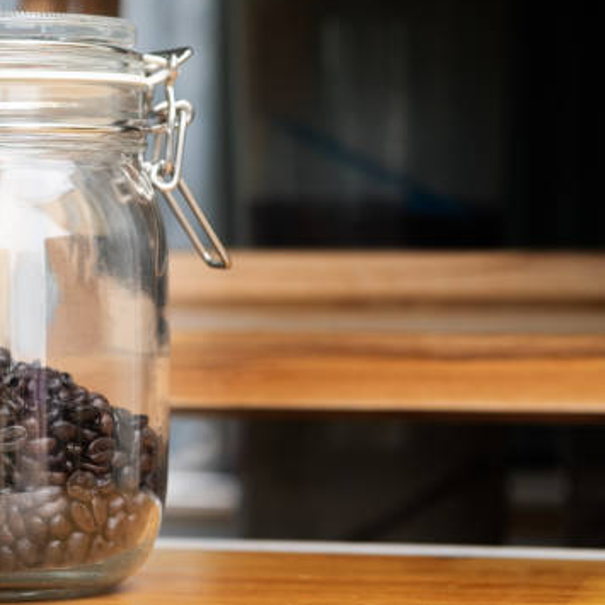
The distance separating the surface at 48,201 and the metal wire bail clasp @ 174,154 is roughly 4.8 centimetres.
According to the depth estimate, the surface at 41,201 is 69.2 centimetres from the camera.
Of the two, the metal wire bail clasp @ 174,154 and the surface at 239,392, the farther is the surface at 239,392.
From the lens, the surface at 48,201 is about 69.3 centimetres away.
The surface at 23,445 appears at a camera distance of 66.8 centimetres.
